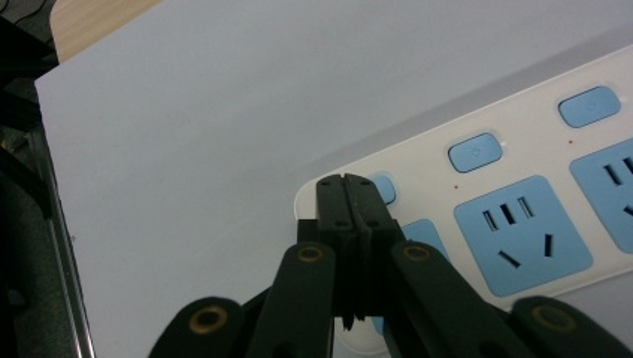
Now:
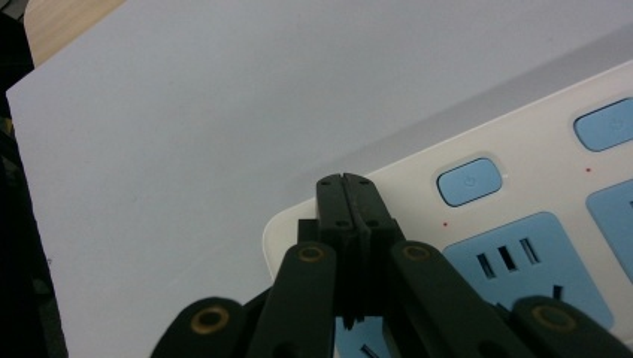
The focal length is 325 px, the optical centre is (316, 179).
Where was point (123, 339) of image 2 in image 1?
[146, 310]
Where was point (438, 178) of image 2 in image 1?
[449, 149]
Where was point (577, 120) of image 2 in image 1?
[560, 103]
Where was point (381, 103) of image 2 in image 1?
[394, 96]
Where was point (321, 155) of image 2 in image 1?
[340, 140]
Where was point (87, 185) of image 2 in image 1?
[114, 168]
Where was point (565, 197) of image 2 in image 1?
[552, 164]
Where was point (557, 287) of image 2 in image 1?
[548, 236]
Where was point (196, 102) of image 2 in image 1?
[223, 93]
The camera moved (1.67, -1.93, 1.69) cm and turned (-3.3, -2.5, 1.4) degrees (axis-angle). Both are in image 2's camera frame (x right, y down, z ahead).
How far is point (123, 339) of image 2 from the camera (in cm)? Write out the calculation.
Same point in image 1: (146, 310)
Lens distortion: small
Without the rotation = (146, 310) rotated by (3.3, 2.5, -1.4) degrees = (170, 290)
Shift in y = 290 - 339 = -49 px
Pixels from centre = 290 - 179 = 111 px
Depth = (focal length × move down - pixels from centre × move ahead) / shift = (325 × (-1.93) - 111 × 1.69) / (-49) = (-627.25 - 187.59) / (-49) = -814.84 / (-49) = 16.6 cm
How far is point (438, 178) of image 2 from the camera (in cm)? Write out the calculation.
Same point in image 1: (449, 149)
Lens distortion: small
Without the rotation = (449, 149) rotated by (3.3, 2.5, -1.4) degrees = (466, 126)
Shift in y = 126 - 178 = -52 px
Pixels from centre = 126 - 179 = -53 px
Depth = (focal length × move down - pixels from centre × move ahead) / shift = (325 × (-1.93) - (-53) × 1.69) / (-52) = (-627.25 - (-89.57)) / (-52) = -537.68 / (-52) = 10.3 cm
